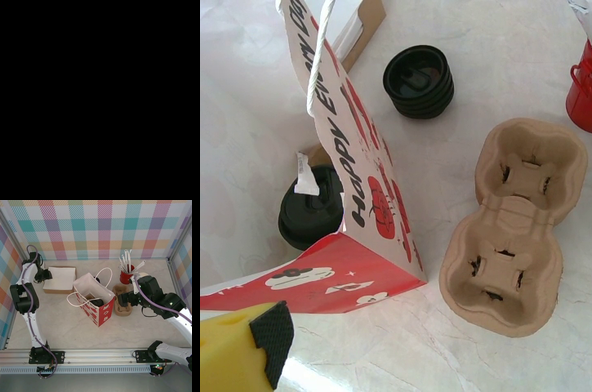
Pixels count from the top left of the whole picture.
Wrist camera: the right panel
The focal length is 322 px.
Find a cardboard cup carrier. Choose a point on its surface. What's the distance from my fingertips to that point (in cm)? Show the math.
Where the fingertips would meet: at (448, 318), depth: about 9.3 cm
Cardboard cup carrier: at (512, 221), depth: about 30.4 cm
Ahead = object depth - fingertip depth = 30.4 - 9.3 = 21.1 cm
Right of the fingertips: about 6.4 cm
Down from the fingertips: about -1.2 cm
Distance = sqrt(ahead^2 + right^2 + down^2) = sqrt(21.1^2 + 6.4^2 + (-1.2)^2) = 22.1 cm
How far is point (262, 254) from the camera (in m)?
0.277
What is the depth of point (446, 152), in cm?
43.9
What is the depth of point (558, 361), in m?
0.337
